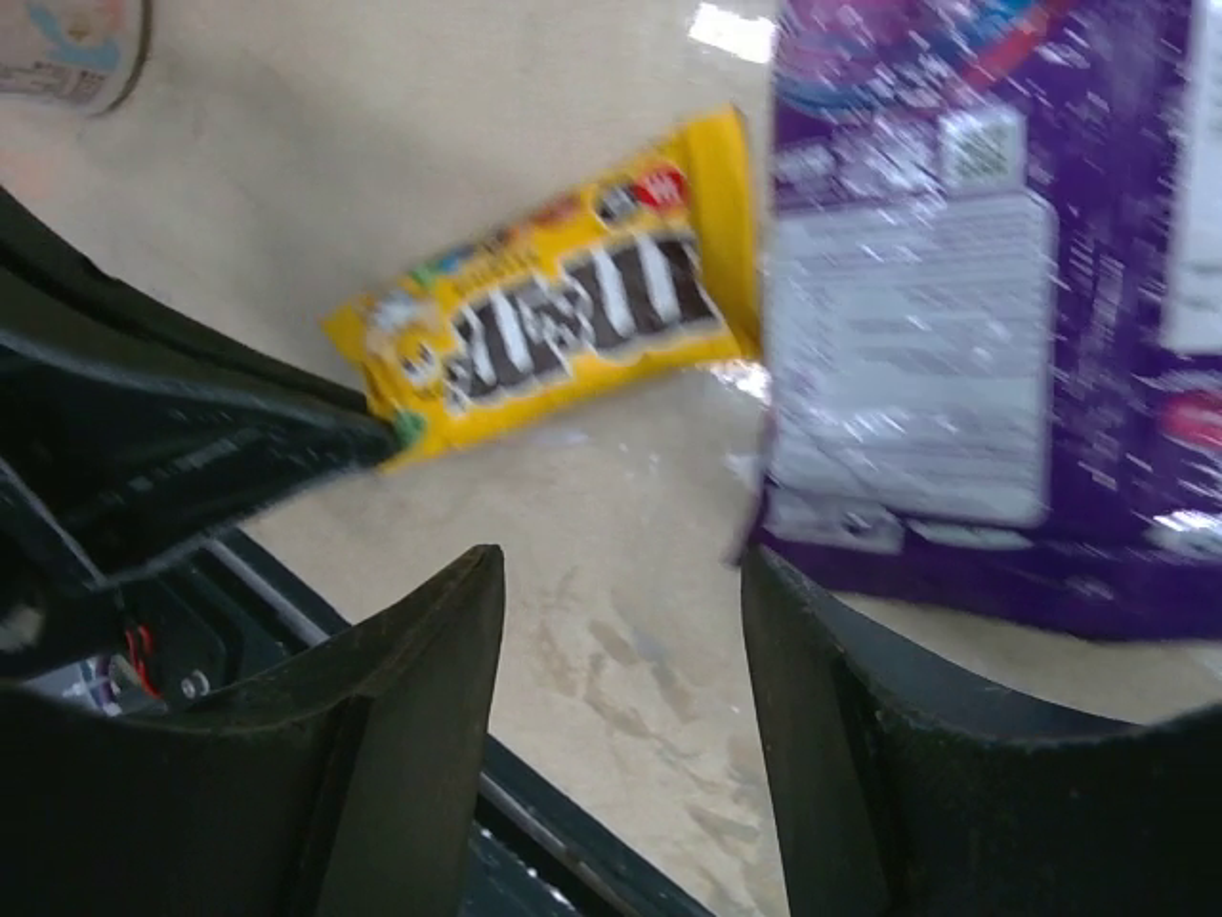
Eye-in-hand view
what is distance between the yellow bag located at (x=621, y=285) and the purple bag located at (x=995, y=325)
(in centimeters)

approx. 8.3 cm

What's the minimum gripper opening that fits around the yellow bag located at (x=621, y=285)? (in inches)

approx. 1.9 in

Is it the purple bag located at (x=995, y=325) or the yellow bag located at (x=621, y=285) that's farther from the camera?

the yellow bag

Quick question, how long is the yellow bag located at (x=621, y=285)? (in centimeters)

approx. 11.4 cm

